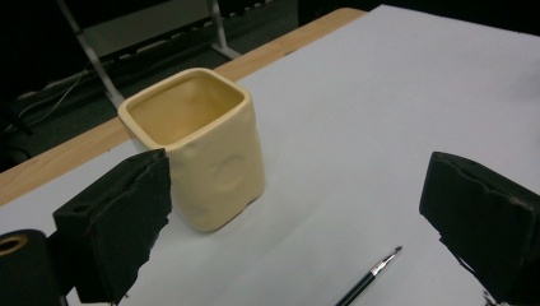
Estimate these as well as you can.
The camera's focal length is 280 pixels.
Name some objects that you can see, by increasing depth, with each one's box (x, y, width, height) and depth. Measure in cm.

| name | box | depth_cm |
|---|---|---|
| black pen | [336, 246, 66, 60] | 21.0 |
| yellow ceramic cup | [118, 69, 147, 162] | 27.0 |

